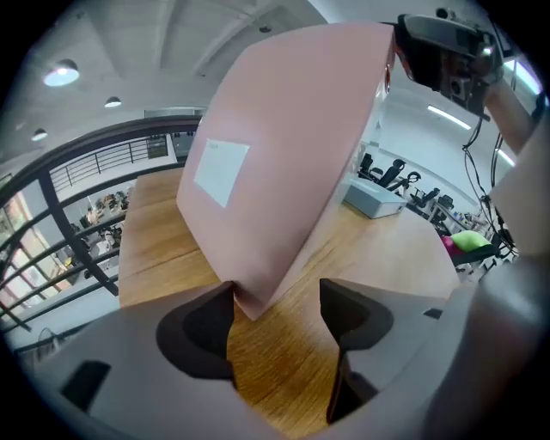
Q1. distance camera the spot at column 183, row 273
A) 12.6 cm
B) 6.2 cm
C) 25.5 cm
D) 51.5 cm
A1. A

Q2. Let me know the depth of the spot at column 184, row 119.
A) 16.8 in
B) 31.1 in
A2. A

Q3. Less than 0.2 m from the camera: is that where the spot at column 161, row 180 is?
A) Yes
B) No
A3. B

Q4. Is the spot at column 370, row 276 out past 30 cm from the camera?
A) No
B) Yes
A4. A

